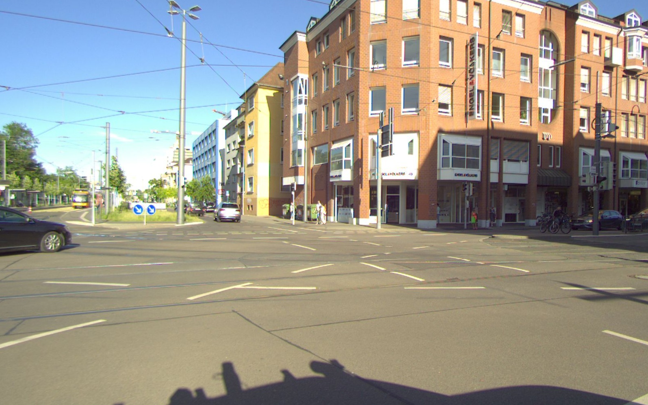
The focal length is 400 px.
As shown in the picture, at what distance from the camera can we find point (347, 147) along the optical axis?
30574mm

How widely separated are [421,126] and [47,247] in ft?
74.2

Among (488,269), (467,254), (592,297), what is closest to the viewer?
(592,297)

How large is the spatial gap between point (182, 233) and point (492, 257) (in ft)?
41.1

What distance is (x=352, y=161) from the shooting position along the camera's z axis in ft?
99.3

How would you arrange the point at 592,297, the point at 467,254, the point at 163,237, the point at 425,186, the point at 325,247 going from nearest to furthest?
the point at 592,297 → the point at 467,254 → the point at 325,247 → the point at 163,237 → the point at 425,186

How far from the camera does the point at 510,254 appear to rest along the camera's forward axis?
11.2m

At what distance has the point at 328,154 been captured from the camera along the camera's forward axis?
33826 millimetres

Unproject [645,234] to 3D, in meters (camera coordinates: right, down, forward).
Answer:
(15.07, 1.43, 18.24)

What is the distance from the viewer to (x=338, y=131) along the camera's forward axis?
3212cm

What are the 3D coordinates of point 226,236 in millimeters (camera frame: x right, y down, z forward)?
(-3902, 1299, 16116)

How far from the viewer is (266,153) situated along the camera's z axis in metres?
48.2

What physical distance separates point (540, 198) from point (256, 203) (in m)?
30.2

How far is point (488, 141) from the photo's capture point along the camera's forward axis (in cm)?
3014

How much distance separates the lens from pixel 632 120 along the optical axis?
36294 mm

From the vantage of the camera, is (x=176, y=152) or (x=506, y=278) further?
(x=176, y=152)

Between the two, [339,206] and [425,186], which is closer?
[425,186]

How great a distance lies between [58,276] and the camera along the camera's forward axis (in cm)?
803

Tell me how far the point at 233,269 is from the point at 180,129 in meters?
21.6

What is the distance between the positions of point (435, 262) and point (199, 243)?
8.04 meters

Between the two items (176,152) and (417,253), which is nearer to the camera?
(417,253)

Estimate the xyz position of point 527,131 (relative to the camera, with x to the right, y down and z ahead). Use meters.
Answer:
(16.19, -5.45, 31.29)

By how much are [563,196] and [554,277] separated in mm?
36721
